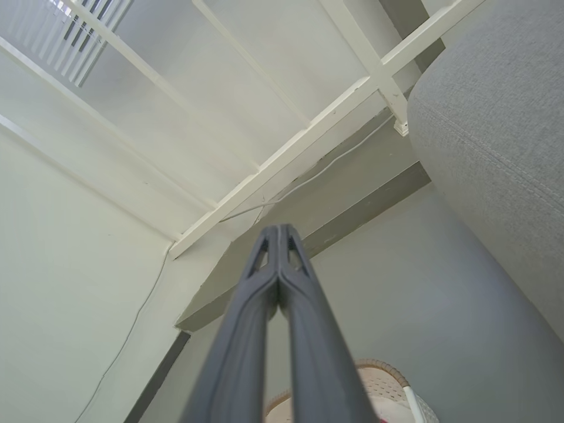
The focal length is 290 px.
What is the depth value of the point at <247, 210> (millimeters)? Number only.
1052
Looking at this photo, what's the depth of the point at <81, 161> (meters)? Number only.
0.834
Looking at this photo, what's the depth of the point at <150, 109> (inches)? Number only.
35.9
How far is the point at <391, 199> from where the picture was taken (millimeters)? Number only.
719
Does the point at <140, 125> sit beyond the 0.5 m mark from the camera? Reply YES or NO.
YES
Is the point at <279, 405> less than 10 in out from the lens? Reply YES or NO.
NO
